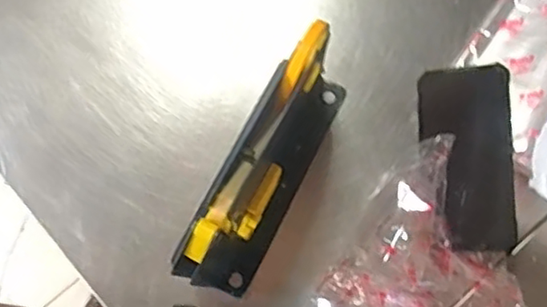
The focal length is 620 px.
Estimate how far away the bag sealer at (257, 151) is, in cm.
49.9
